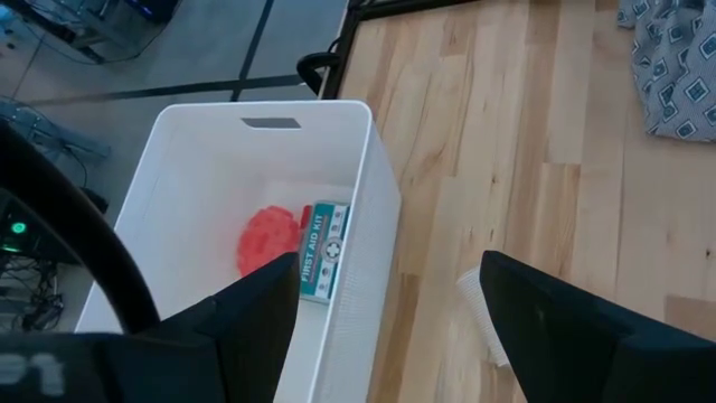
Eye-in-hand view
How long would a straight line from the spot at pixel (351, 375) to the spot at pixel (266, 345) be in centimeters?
34.9 cm
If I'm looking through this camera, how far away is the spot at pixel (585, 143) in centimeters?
46.3 cm
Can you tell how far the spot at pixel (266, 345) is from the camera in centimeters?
7.9 cm
